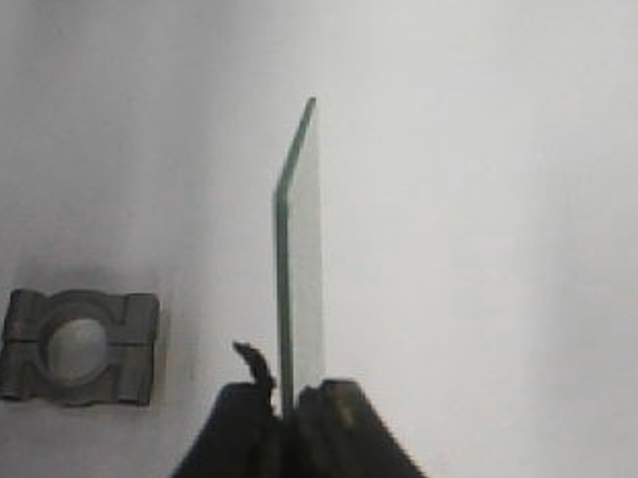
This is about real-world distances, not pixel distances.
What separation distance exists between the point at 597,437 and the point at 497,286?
0.199ft

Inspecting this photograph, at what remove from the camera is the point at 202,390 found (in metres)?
0.35

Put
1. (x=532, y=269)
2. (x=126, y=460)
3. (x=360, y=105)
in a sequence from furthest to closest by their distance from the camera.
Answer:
(x=360, y=105), (x=532, y=269), (x=126, y=460)

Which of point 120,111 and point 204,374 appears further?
point 120,111

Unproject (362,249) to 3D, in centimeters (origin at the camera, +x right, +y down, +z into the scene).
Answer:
(1.6, 0.4, 36.7)

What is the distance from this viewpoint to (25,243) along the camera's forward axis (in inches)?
14.69

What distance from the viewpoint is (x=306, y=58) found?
0.40 meters

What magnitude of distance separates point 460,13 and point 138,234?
15.7 centimetres

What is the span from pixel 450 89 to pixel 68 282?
163mm

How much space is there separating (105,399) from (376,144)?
0.14 meters

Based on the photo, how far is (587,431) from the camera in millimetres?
337

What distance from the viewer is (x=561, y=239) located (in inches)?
14.39

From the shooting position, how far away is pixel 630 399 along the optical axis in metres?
0.34

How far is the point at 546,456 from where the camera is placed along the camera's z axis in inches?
13.18

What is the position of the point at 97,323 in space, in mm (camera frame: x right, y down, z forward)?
(-78, 30, 353)

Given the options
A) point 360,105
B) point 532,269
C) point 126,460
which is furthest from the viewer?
point 360,105

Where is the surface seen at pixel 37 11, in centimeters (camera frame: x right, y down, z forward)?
(-11.7, -9.5, 41.6)

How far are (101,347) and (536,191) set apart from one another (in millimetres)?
167

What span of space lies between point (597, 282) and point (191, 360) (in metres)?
0.14

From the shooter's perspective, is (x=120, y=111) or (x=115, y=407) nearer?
(x=115, y=407)

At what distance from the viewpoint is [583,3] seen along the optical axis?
406 mm

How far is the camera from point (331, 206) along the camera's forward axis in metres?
0.37

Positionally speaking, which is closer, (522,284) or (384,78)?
(522,284)
